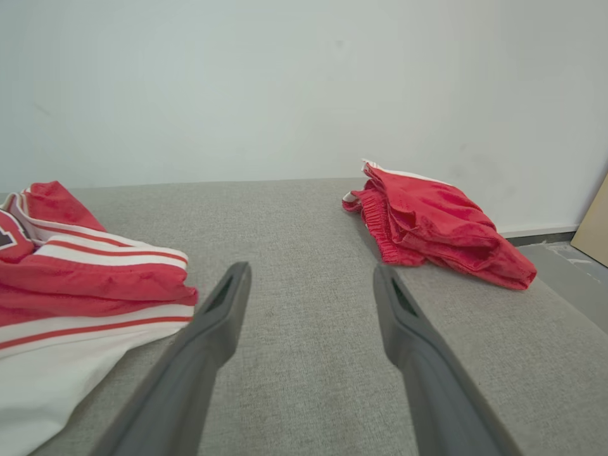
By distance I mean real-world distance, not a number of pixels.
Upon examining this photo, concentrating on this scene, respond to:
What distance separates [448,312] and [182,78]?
22.70 inches

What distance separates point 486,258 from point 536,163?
2.432 feet

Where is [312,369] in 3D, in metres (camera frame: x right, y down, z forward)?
(0.006, 0.091, 0.200)

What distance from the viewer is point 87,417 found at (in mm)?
168

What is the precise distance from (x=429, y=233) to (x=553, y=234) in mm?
997

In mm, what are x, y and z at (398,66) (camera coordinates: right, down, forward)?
(193, -330, 626)

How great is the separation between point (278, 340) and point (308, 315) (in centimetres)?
3.0

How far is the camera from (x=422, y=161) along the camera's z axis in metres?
0.75

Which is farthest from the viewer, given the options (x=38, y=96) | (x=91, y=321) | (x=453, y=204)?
(x=38, y=96)

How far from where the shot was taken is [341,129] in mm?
672

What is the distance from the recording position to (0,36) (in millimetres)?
486

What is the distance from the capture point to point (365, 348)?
216mm

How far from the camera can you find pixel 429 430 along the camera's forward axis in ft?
0.21

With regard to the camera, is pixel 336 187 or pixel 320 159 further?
pixel 320 159

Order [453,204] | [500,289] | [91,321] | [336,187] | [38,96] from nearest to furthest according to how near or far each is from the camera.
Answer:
[91,321], [500,289], [453,204], [336,187], [38,96]

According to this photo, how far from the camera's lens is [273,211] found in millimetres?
367

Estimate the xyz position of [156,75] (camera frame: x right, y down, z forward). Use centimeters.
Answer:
(-26.2, -27.3, 55.9)

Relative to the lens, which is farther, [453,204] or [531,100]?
[531,100]

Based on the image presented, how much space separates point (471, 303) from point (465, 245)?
5.1cm

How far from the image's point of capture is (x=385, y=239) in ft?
0.96

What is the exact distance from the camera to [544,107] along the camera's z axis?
733 millimetres

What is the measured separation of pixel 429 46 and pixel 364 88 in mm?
155

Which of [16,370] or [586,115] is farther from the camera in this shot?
[586,115]
